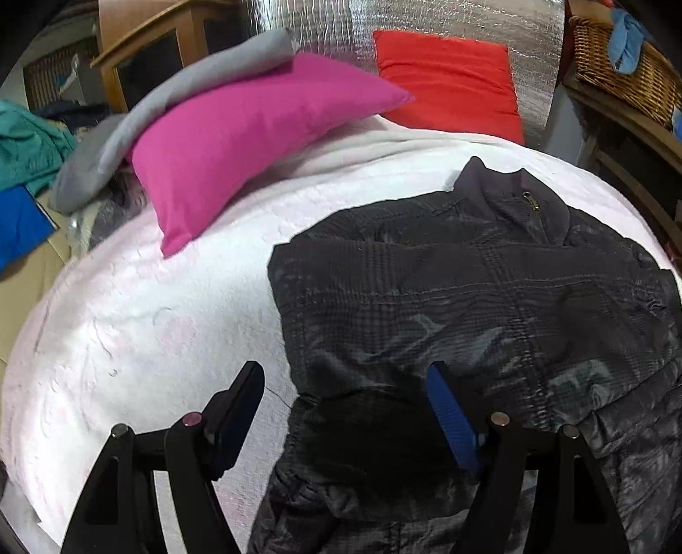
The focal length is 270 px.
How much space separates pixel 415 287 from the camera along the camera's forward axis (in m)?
0.160

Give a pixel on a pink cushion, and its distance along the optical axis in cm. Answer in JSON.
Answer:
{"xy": [238, 138], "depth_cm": 26.5}

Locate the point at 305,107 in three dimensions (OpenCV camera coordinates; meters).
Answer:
(-0.044, -0.211, 0.285)

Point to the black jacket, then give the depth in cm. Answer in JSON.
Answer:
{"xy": [475, 301], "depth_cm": 14.2}

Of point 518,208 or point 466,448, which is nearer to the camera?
point 466,448

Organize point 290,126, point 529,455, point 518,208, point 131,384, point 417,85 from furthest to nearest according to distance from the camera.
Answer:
point 417,85
point 290,126
point 518,208
point 131,384
point 529,455

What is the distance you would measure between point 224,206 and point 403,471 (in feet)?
1.135

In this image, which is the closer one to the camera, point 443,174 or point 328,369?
point 328,369

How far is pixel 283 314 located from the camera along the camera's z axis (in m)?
0.177

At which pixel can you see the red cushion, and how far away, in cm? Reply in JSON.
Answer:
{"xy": [448, 77], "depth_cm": 51.6}

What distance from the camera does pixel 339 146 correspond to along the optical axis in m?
0.384

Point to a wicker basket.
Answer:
(653, 87)

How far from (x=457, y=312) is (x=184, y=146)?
0.326m

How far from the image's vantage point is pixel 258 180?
36.3 centimetres

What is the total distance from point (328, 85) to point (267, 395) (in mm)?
366

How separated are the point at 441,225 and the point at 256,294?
17.9cm

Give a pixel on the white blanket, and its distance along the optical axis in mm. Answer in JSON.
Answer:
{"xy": [145, 323], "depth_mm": 205}

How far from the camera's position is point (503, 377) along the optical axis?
0.348 ft

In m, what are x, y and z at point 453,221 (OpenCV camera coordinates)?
(0.110, -0.056, 0.246)

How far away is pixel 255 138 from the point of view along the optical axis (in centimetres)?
27.5

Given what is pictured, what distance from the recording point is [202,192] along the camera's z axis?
0.272 m

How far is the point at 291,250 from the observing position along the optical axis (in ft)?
0.678

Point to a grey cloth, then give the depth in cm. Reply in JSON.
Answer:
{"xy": [167, 99], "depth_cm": 24.5}
